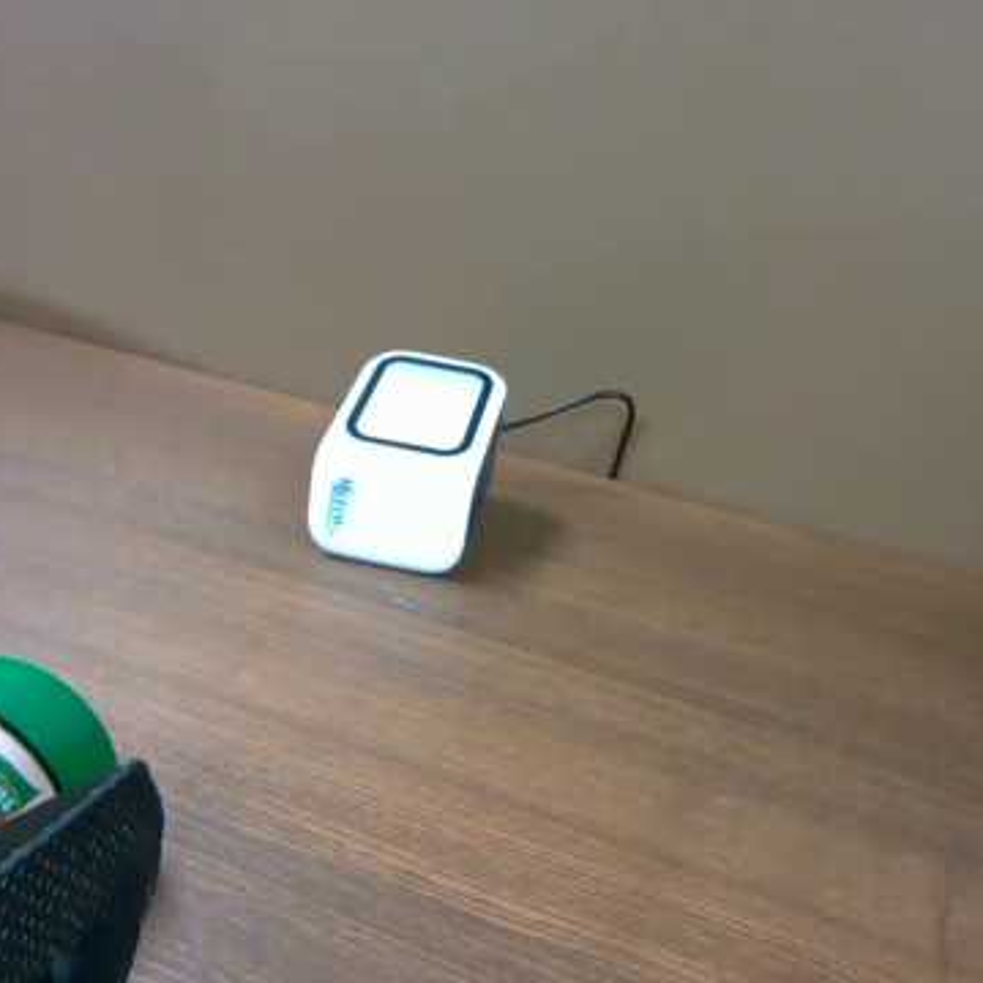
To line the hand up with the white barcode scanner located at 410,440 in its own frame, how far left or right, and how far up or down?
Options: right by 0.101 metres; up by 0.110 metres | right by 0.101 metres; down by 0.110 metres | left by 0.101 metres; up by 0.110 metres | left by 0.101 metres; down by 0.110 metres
left by 0.101 metres; down by 0.110 metres
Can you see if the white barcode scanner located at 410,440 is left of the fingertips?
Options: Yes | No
Yes
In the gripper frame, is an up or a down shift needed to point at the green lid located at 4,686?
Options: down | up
down
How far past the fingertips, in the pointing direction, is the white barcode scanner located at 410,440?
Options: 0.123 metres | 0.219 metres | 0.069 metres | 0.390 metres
0.390 metres
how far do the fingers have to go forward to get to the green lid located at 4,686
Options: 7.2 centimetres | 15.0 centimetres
15.0 centimetres
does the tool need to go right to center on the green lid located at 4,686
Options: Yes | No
No
